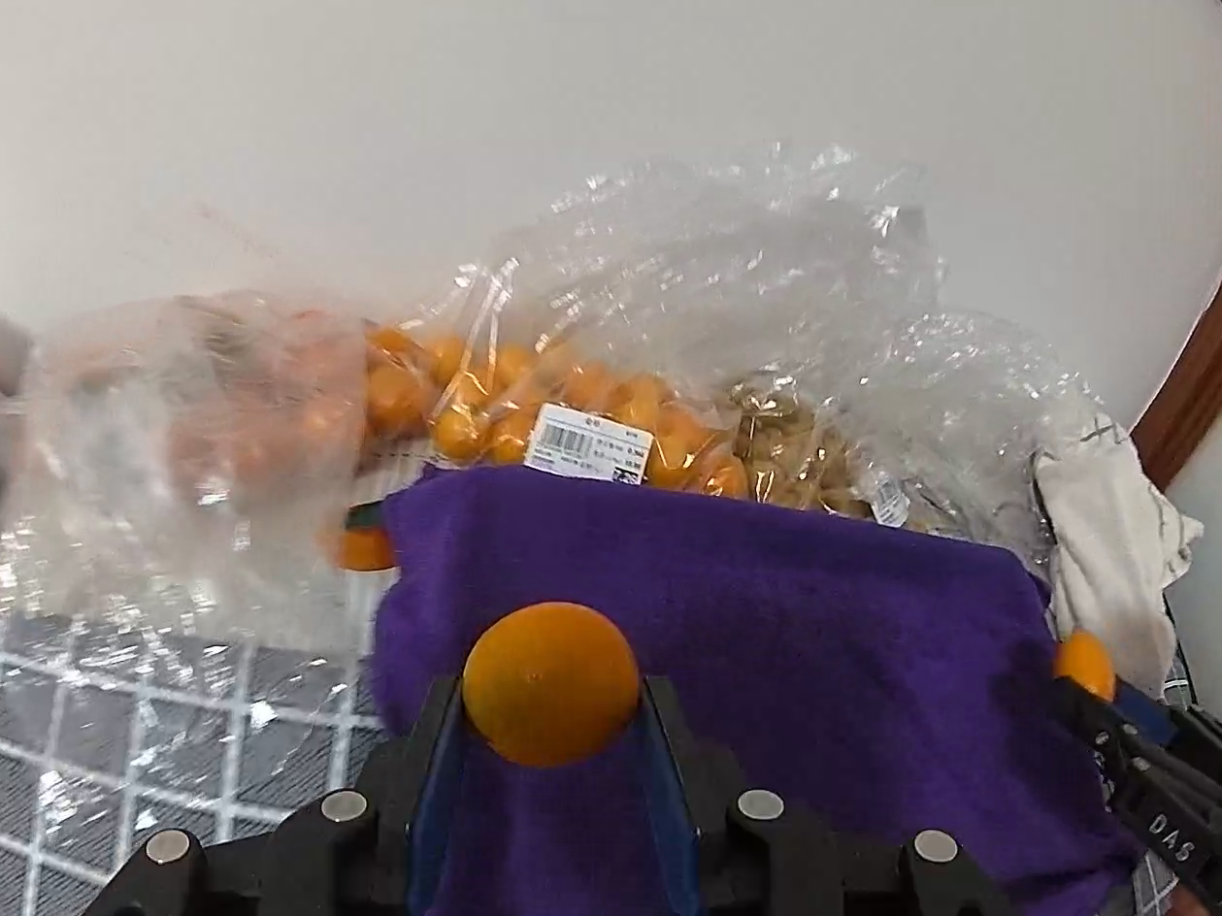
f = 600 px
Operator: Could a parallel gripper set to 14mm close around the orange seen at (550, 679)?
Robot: no
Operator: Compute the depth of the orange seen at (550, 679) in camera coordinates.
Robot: 100mm or so.
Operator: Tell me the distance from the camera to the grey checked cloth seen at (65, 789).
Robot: It's about 161mm away.
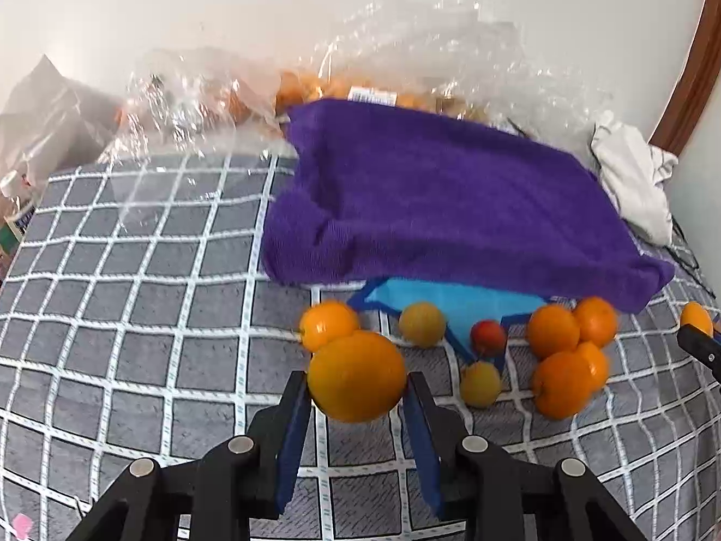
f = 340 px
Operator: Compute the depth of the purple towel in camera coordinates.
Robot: 279mm or so.
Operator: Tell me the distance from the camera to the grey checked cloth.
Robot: It's about 176mm away.
